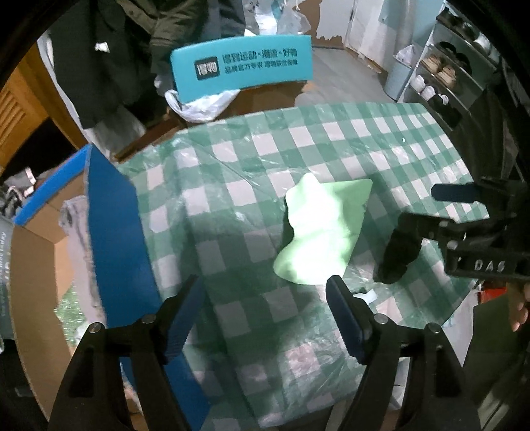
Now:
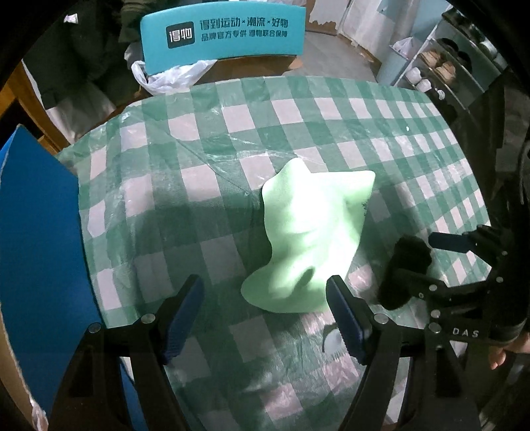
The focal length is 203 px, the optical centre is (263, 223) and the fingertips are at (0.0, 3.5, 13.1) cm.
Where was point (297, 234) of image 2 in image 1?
[312, 226]
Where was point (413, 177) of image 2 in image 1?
[408, 181]
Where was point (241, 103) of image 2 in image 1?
[266, 132]
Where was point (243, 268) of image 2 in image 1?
[275, 251]
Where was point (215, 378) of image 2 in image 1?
[252, 335]
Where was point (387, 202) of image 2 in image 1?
[384, 203]
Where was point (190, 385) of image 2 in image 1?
[232, 341]
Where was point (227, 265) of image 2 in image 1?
[262, 249]
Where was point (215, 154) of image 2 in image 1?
[250, 172]
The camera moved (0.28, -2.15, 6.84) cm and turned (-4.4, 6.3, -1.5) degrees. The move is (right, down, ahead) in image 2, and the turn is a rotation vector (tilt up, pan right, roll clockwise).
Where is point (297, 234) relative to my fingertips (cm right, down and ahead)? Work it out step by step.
In image 1: (312, 226)
Lens distortion: small
With the camera's turn undone = (312, 226) rotated by (4.4, -6.3, 1.5) degrees = (289, 211)
Parallax in y = 211 − 234 = -23 px
Pixels from centre = 211 − 223 = -12 px
Depth = (focal length × move down − pixels from centre × move ahead) ÷ parallax = (203 × (-2.15) − (-12) × 6.84) ÷ (-23) = (-436.45 − (-82.08)) ÷ (-23) = -354.37 ÷ (-23) = 15.4 cm
Right of the camera = (x − centre x) × depth ÷ focal length = (297 − 263) × 15.4 ÷ 203 = 2.6 cm
Down from the camera = (y − centre y) × depth ÷ focal length = (234 − 223) × 15.4 ÷ 203 = 0.8 cm
Offset = (right, down, depth) − fingertips = (2.6, 0.8, 15.4) − (0.0, 3.5, 13.1) = (2.6, -2.7, 2.3) cm
Would closing now pinch that exact spot? no
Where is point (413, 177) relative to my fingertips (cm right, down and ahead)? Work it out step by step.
In image 1: (408, 181)
Lens distortion: large, but it mostly cancels out here
With the camera's turn undone = (408, 181) rotated by (4.4, -6.3, 1.5) degrees = (380, 171)
Parallax in x = 380 − 413 = -33 px
Pixels from centre = 380 − 263 = 117 px
Depth = (focal length × move right − pixels from centre × move ahead) ÷ parallax = (203 × 0.28 − 117 × 6.84) ÷ (-33) = (56.84 − 800.28) ÷ (-33) = -743.44 ÷ (-33) = 22.5 cm
Right of the camera ≈ 21.2 cm
Down from the camera ≈ -6.5 cm
Offset = (right, down, depth) − fingertips = (21.2, -6.5, 22.5) − (0.0, 3.5, 13.1) = (21.2, -10.0, 9.4) cm
Would closing now pinch that exact spot? no
